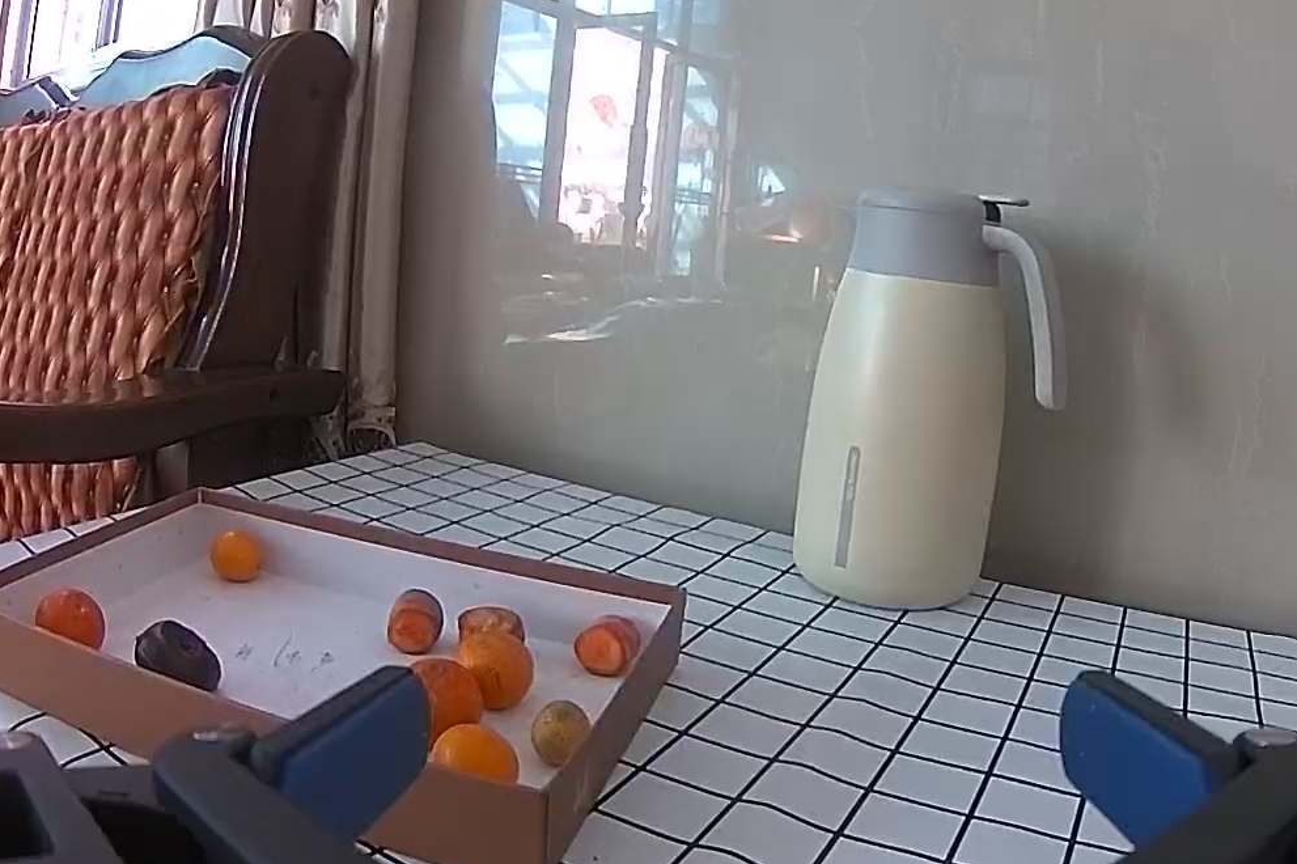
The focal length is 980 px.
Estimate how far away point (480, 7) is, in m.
0.88
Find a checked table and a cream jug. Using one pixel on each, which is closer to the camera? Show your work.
Checked table: pixel (905, 737), depth ~ 47.4 cm
Cream jug: pixel (911, 410), depth ~ 61.2 cm
Compare the depths: 47.4 < 61.2
Closer to the camera: checked table
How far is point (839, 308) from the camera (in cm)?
64.8
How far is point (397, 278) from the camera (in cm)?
93.7
